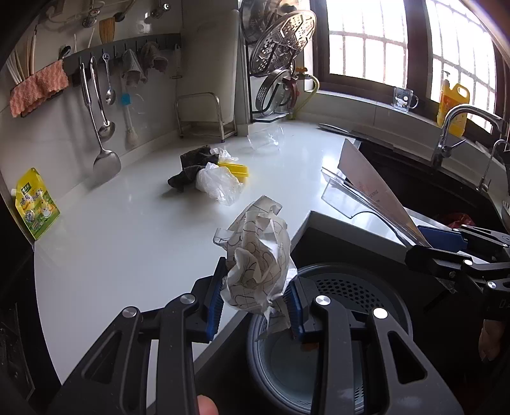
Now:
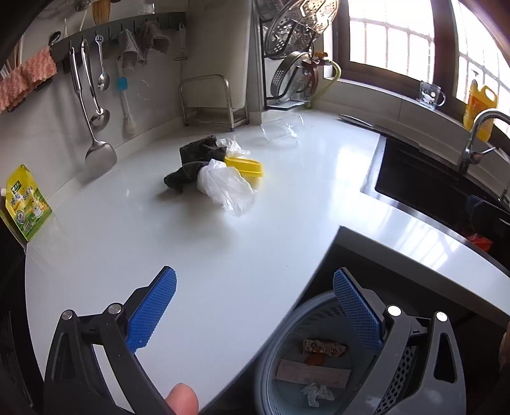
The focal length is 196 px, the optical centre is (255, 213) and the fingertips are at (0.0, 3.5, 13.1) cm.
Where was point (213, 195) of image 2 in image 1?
[209, 190]
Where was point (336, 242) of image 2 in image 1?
[309, 225]
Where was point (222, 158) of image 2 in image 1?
[216, 163]
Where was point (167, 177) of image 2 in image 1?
[171, 179]
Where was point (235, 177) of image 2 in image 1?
[226, 174]
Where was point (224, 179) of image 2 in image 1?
[218, 176]
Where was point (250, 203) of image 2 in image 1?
[238, 193]
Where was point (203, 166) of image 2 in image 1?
[201, 169]
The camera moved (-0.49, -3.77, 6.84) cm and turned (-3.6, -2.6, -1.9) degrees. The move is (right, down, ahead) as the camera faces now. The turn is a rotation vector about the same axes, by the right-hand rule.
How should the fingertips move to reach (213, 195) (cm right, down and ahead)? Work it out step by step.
In image 1: (209, 190)
Lens distortion: small
Without the rotation = (209, 190) rotated by (3.6, 2.6, 1.9) degrees = (219, 176)
Parallax in y = 176 - 195 = -19 px
Pixels from centre = 176 - 213 = -37 px
Depth = (focal length * move down - pixels from centre * move ahead) / parallax = (196 * (-3.77) - (-37) * 6.84) / (-19) = (-738.92 - (-253.08)) / (-19) = -485.84 / (-19) = 25.6 cm
Right of the camera = (x - centre x) * depth / focal length = (213 - 255) * 25.6 / 196 = -5.5 cm
Down from the camera = (y - centre y) * depth / focal length = (195 - 213) * 25.6 / 196 = -2.4 cm
From the fingertips = (right, down, depth) - fingertips = (-5.5, -2.4, 25.6) - (0.0, 3.5, 13.1) = (-5.5, -5.9, 12.5) cm
Between the fingers? no
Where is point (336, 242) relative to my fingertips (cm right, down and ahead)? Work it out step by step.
In image 1: (309, 225)
Lens distortion: too large to triangulate
Depth by eye: about 26.8 cm
Right of the camera: about 11.9 cm
Down from the camera: about 4.3 cm
From the fingertips = (right, down, depth) - fingertips = (11.9, 4.3, 26.8) - (0.0, 3.5, 13.1) = (11.9, 0.8, 13.7) cm
Between the fingers? no
